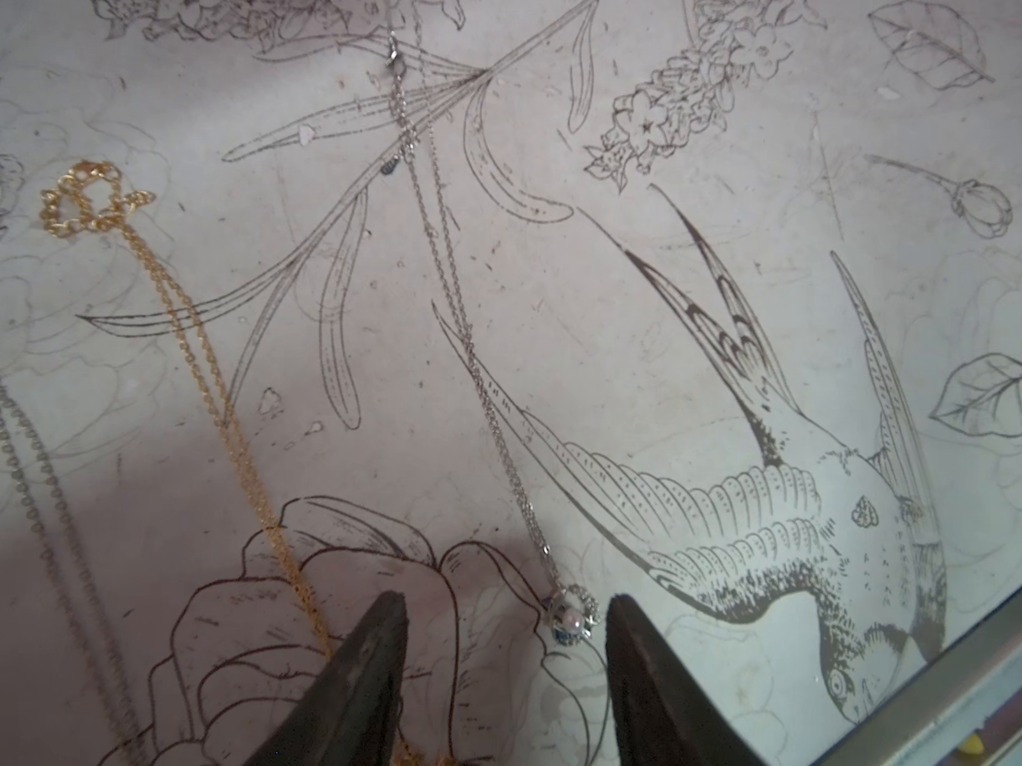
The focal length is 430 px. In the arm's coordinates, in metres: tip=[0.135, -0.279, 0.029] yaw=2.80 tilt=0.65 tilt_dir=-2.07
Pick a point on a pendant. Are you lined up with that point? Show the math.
Pendant: at (570, 604)
Going straight down, the gripper lands at: (500, 586)
Gap right in the image ≈ 0.019 m
Gap up in the image ≈ -0.005 m
Image right, in the arm's axes = (cos(yaw), sin(yaw)) = (cos(2.80), sin(2.80)) = (-0.942, 0.335)
Image up, in the arm's axes = (-sin(yaw), cos(yaw)) = (-0.335, -0.942)
Move = gap right × image right + gap up × image up = 0.019 × (-0.942, 0.335) + (-0.005) × (-0.335, -0.942) = (-0.016, 0.011) m
Goal = tip + move = (0.135, -0.279) + (-0.016, 0.011) = (0.119, -0.268) m
Distance to move = √((-0.016)² + 0.011²) = 0.019 m
Lined up (within 0.02 m)? 0.019 < 0.02, so yes
